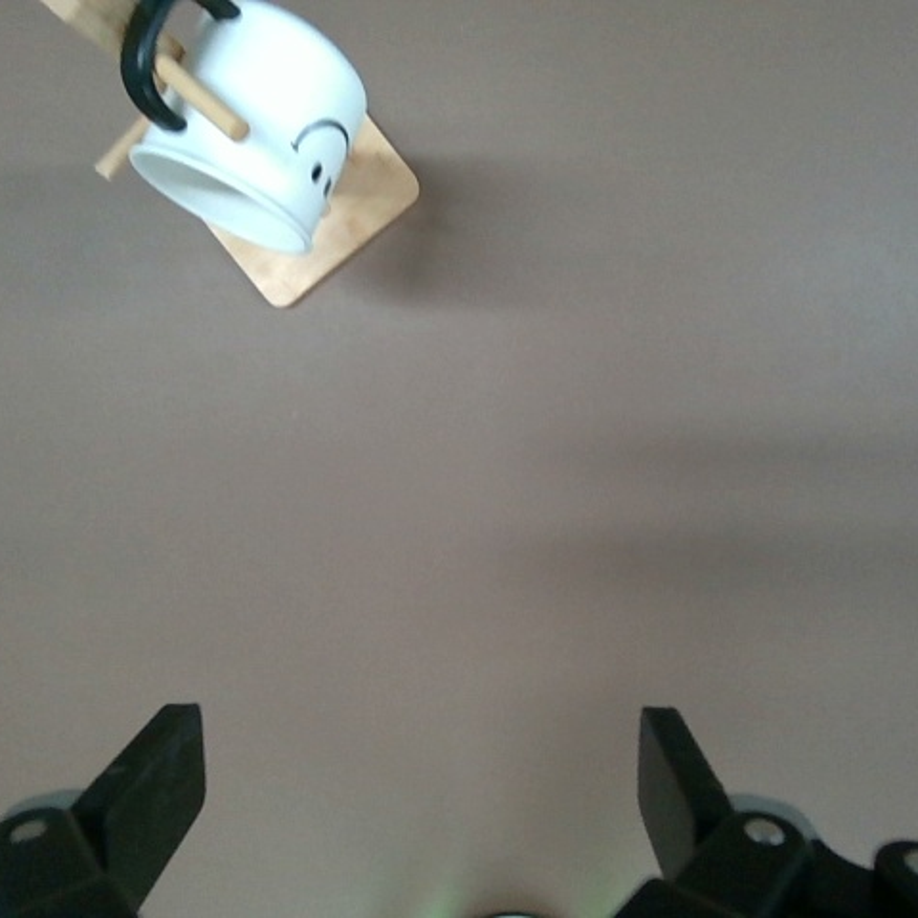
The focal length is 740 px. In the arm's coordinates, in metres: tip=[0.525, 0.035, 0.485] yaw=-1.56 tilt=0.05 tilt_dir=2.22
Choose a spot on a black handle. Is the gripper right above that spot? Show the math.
Black handle: at (138, 58)
Spot straight below the gripper: (481, 471)
Offset right in the picture ≈ -0.129 m
Offset up in the picture ≈ 0.214 m
Picture right, in the arm's axes = (cos(yaw), sin(yaw)) = (cos(-1.56), sin(-1.56)) = (0.011, -1.000)
Picture up, in the arm's axes = (-sin(yaw), cos(yaw)) = (1.000, 0.011)
Move = offset right · picture right + offset up · picture up = -0.129 · (0.011, -1.000) + 0.214 · (1.000, 0.011) = (0.213, 0.131) m
Target = tip + move = (0.525, 0.035) + (0.213, 0.131) = (0.738, 0.166) m
Length of the move = √(0.213² + 0.131²) = 0.250 m
Lined up (within 0.02 m)? 0.250 ≥ 0.02, so no
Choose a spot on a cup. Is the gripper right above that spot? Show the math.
Cup: at (268, 65)
Spot straight below the gripper: (481, 471)
Offset right in the picture ≈ -0.086 m
Offset up in the picture ≈ 0.224 m
Picture right, in the arm's axes = (cos(yaw), sin(yaw)) = (cos(-1.56), sin(-1.56)) = (0.011, -1.000)
Picture up, in the arm's axes = (-sin(yaw), cos(yaw)) = (1.000, 0.011)
Move = offset right · picture right + offset up · picture up = -0.086 · (0.011, -1.000) + 0.224 · (1.000, 0.011) = (0.223, 0.088) m
Target = tip + move = (0.525, 0.035) + (0.223, 0.088) = (0.748, 0.123) m
Length of the move = √(0.223² + 0.088²) = 0.240 m
Lined up (within 0.02 m)? 0.240 ≥ 0.02, so no
